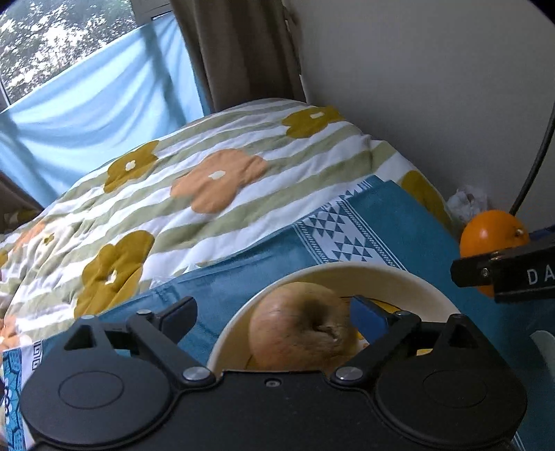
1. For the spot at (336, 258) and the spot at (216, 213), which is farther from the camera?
the spot at (216, 213)
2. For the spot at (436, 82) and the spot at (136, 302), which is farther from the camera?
the spot at (436, 82)
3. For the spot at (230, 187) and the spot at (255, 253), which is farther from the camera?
the spot at (230, 187)
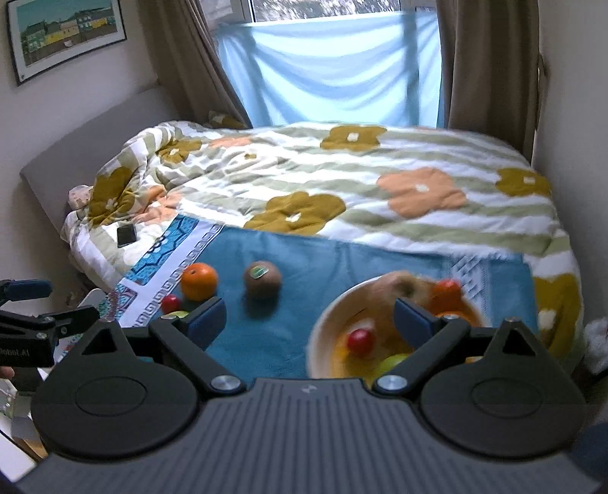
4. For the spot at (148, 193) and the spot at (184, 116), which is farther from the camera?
the spot at (184, 116)
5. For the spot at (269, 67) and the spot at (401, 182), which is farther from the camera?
the spot at (269, 67)
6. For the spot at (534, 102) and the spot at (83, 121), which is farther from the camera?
the spot at (83, 121)
